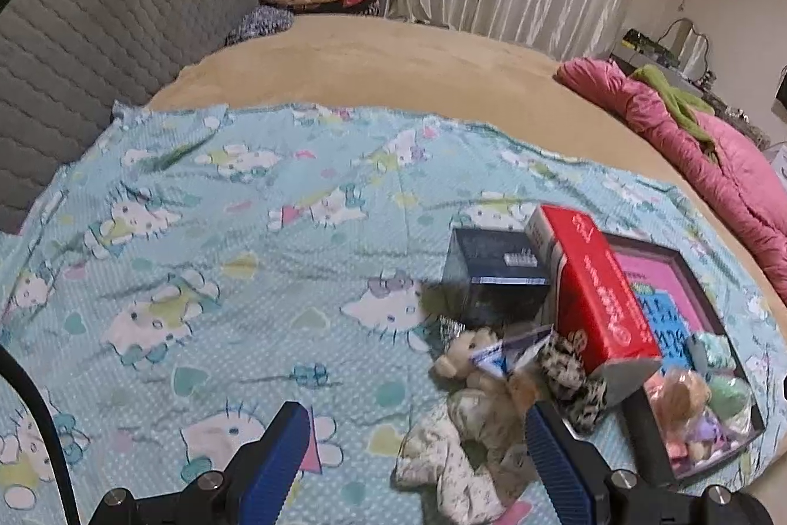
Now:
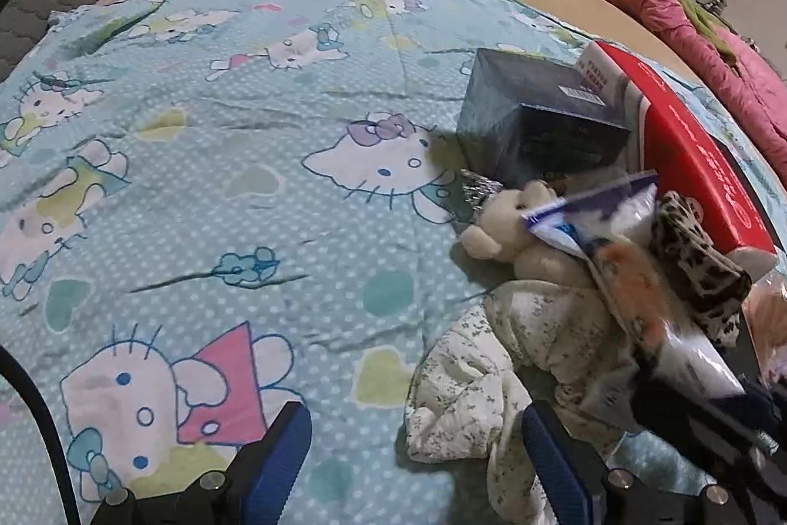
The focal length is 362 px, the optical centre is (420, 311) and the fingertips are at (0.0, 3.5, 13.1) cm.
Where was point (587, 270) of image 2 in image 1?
[505, 386]
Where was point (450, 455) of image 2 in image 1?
[417, 480]
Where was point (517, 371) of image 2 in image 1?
[462, 442]
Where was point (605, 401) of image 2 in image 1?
[514, 460]
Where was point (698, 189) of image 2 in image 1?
[589, 322]
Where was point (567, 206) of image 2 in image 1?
[502, 346]
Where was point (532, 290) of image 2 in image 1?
[472, 395]
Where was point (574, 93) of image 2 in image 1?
[515, 259]
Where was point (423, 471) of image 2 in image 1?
[405, 491]
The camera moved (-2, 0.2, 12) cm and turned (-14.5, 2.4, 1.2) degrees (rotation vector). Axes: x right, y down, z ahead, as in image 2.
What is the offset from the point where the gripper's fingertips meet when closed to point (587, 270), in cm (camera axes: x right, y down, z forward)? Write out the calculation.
In image 1: (505, 386)
Lens distortion: too large to triangulate
Estimated depth ≈ 13.2 cm
Right of the camera ≈ 6.7 cm
Down from the camera ≈ -1.6 cm
From the fingertips = (right, down, depth) - fingertips = (6.7, -1.6, 13.2) - (0.0, 3.5, 13.1) = (6.7, -5.1, 0.1) cm
Would the fingertips close on that exact spot? no
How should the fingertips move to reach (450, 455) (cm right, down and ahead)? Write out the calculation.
In image 1: (417, 480)
Lens distortion: too large to triangulate
Estimated depth ≈ 11.9 cm
Right of the camera ≈ 1.1 cm
Down from the camera ≈ 5.0 cm
From the fingertips = (right, down, depth) - fingertips = (1.1, 5.0, 11.9) - (0.0, 3.5, 13.1) = (1.1, 1.5, -1.2) cm
Would the fingertips close on that exact spot? maybe
